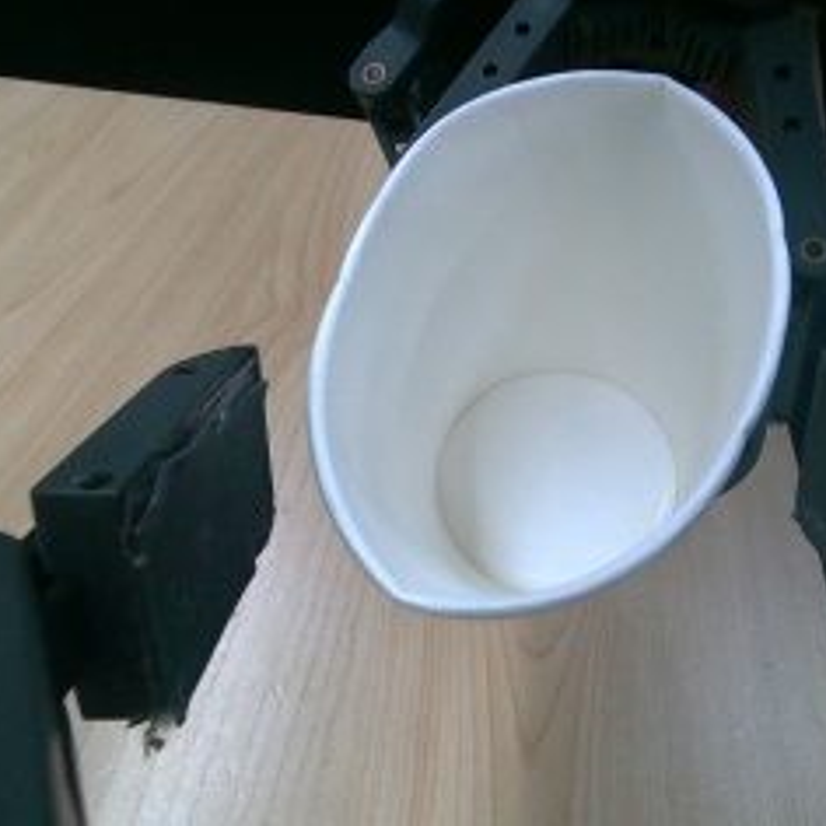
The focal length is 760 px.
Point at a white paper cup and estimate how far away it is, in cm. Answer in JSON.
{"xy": [547, 344], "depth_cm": 13.9}
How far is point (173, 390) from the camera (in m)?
0.09
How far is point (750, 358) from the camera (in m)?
0.11
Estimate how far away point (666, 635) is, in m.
0.24
